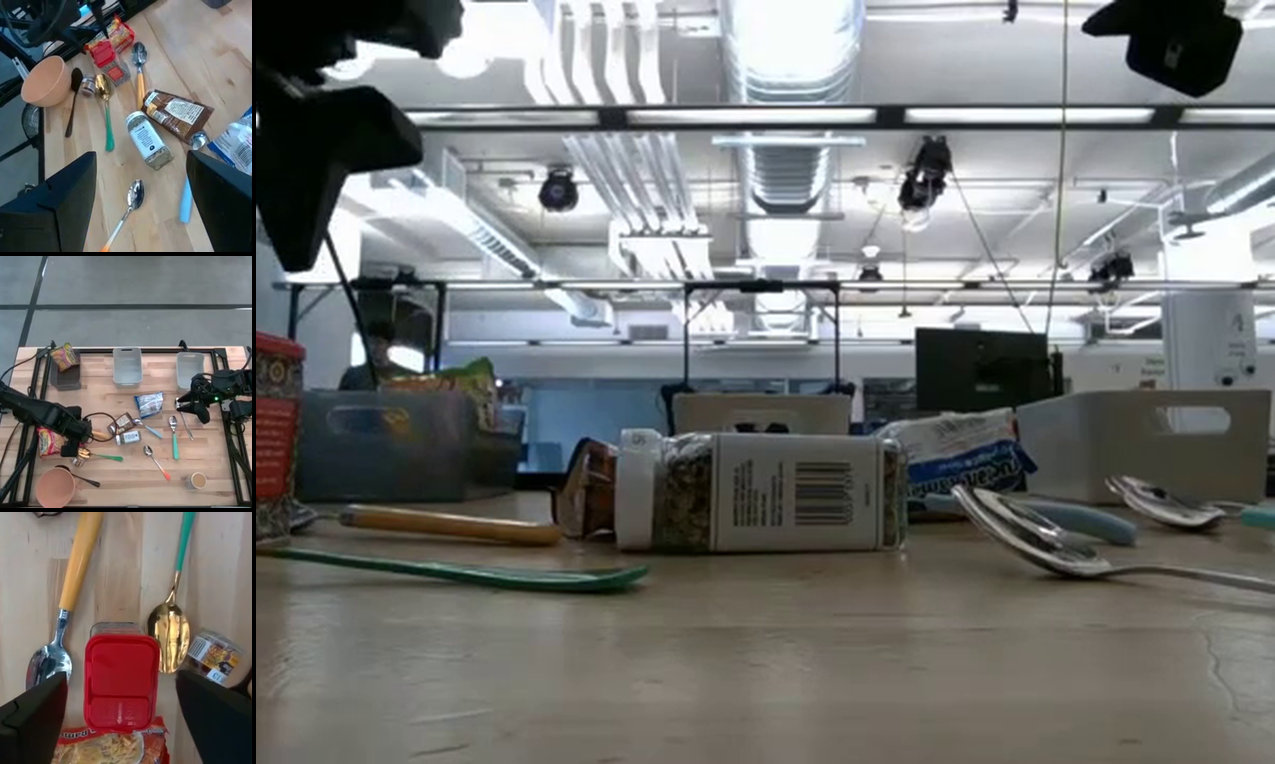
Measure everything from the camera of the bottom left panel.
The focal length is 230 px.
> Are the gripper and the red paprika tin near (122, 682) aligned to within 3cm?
Yes.
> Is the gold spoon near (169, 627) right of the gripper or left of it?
Right.
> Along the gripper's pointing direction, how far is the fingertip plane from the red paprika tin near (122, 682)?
2.9cm.
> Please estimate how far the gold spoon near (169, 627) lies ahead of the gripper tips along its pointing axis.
9.3cm.
